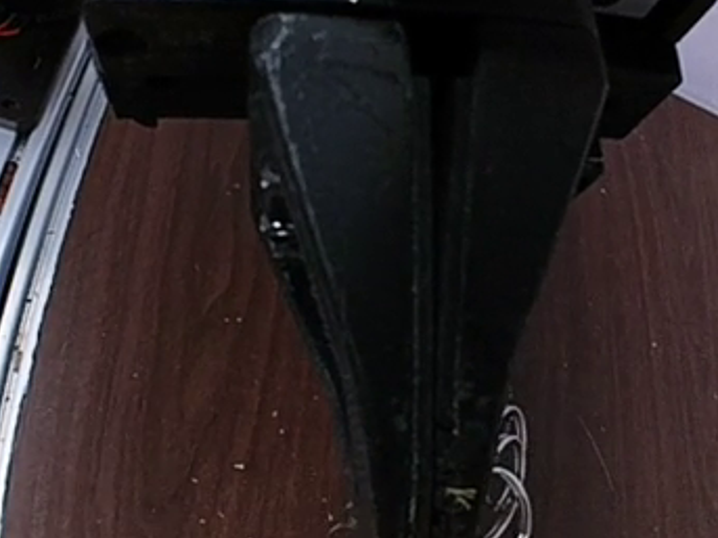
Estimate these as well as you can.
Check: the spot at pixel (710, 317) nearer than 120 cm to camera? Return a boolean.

true

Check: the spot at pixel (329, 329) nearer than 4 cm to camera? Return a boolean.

false

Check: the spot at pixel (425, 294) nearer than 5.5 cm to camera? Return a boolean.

false

